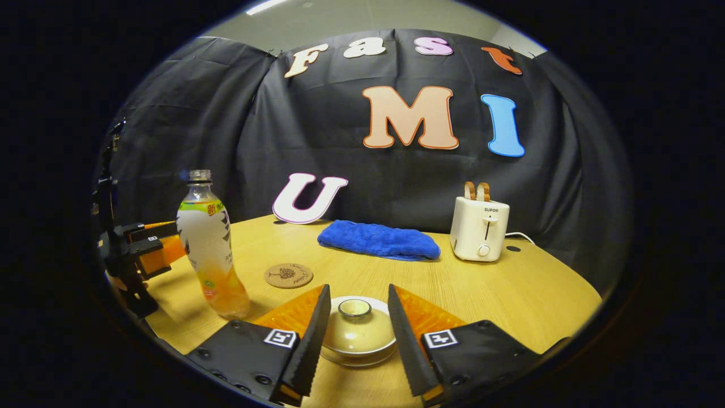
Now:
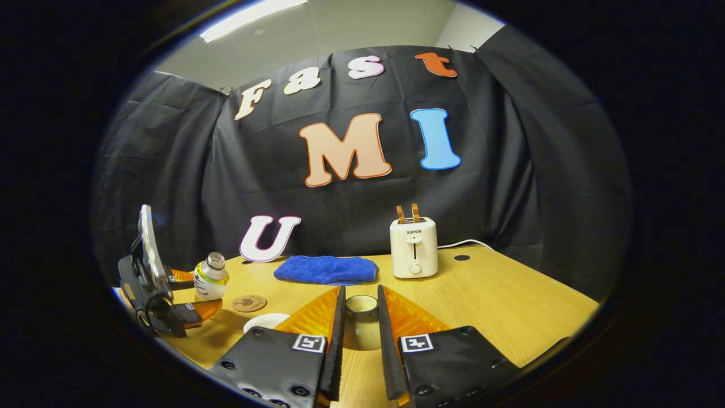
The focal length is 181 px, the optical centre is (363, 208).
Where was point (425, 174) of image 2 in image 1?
[490, 157]
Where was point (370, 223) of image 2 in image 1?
[425, 197]
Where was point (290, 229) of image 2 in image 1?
[334, 191]
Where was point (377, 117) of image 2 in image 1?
[448, 91]
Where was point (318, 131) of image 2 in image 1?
[384, 94]
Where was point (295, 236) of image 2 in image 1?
[338, 199]
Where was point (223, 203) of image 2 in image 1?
[260, 158]
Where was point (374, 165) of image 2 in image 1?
[441, 137]
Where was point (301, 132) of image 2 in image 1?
[365, 92]
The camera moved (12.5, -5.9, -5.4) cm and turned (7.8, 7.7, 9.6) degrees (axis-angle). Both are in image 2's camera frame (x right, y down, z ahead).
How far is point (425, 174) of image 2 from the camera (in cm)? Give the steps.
In image 1: (490, 157)
Lens distortion: too large to triangulate
Estimated depth: about 69.3 cm
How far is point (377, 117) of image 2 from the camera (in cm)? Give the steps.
In image 1: (448, 91)
Lens distortion: too large to triangulate
Estimated depth: about 72.6 cm
